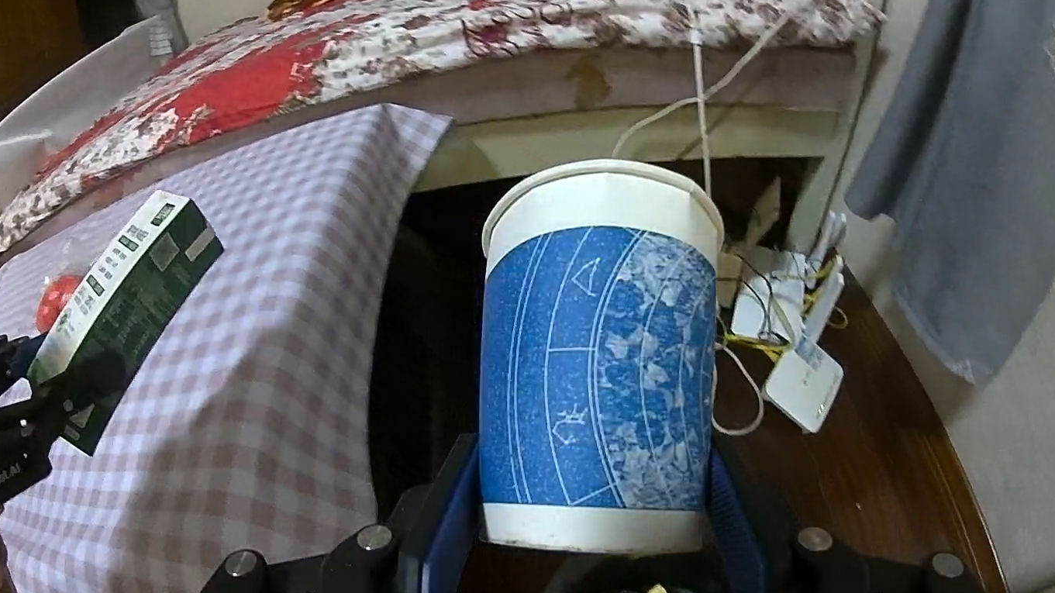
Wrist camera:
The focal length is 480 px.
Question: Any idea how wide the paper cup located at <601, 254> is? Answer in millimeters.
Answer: 52

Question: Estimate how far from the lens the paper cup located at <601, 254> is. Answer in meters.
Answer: 0.10

